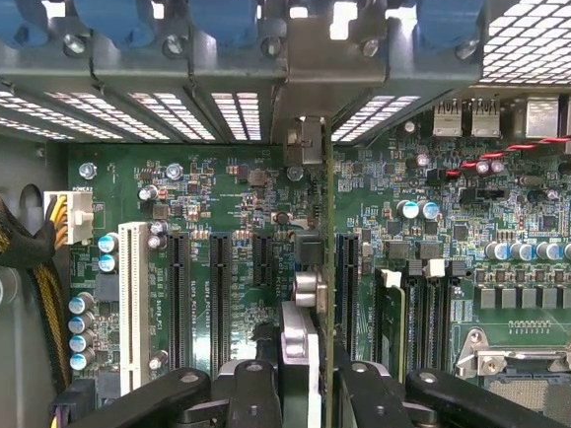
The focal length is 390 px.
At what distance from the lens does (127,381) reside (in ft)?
0.58

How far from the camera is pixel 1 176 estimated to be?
14.9cm

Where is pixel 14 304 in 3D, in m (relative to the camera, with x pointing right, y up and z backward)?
(-0.113, -0.038, -0.158)

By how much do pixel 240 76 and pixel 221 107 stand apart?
0.03 meters

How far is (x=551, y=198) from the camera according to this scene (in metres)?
0.18

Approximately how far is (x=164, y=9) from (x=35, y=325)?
6.28 inches

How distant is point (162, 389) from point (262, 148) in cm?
12.3

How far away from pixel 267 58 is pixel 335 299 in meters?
0.14

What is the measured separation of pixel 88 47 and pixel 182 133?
3.11 inches

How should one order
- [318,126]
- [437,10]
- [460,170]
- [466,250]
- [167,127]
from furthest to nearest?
1. [466,250]
2. [460,170]
3. [167,127]
4. [318,126]
5. [437,10]

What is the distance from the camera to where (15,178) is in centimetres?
15.7

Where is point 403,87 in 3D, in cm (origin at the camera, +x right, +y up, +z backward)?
(2.7, 2.9, -8.9)

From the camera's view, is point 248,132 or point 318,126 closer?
point 318,126

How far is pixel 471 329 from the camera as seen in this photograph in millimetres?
196

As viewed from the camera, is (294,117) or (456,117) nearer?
(294,117)

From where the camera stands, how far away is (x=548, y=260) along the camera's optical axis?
198 millimetres

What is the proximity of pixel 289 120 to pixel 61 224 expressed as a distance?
107 mm

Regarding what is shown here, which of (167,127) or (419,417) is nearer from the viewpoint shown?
(419,417)

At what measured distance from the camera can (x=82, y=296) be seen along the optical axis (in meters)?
0.18

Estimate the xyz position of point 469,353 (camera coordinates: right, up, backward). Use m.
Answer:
(0.093, -0.071, -0.197)

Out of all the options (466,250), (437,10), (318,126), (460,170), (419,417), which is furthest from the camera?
(466,250)

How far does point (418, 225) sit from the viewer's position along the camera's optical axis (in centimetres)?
19.4

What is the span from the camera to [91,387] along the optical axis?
18.6 cm
